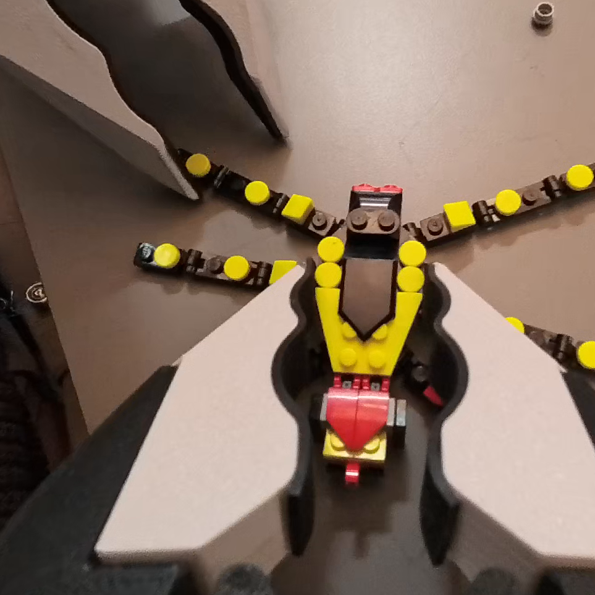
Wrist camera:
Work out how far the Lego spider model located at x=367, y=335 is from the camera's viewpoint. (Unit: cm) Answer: 13.6cm
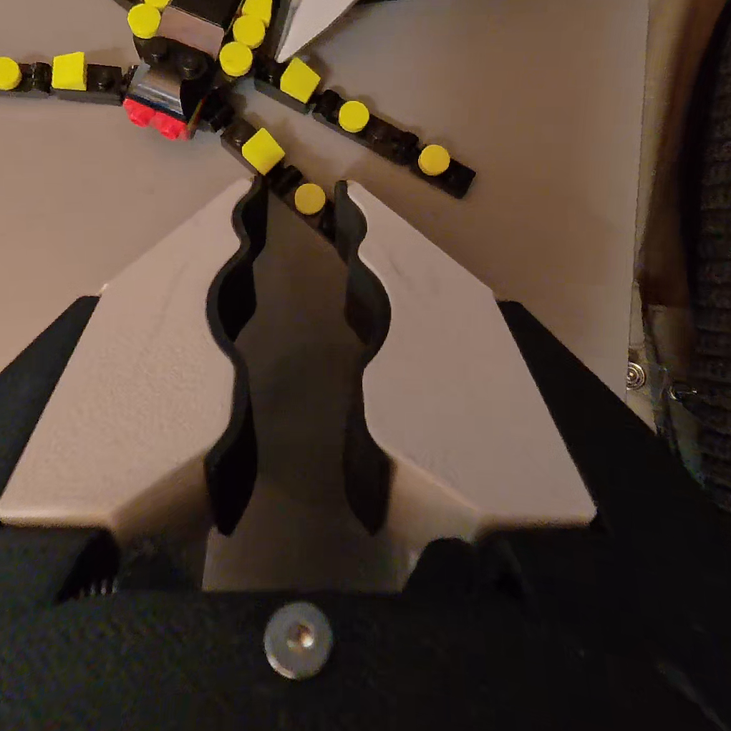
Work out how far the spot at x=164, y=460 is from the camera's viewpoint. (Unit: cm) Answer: 7.1cm
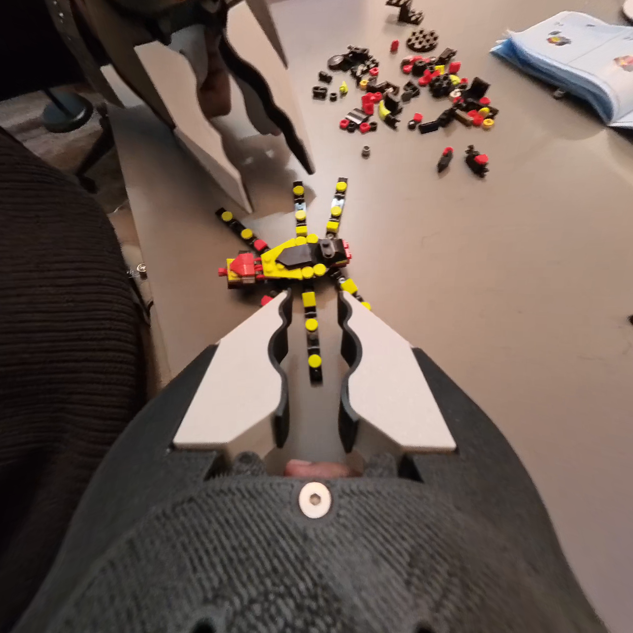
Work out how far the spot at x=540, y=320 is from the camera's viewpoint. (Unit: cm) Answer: 17.4cm
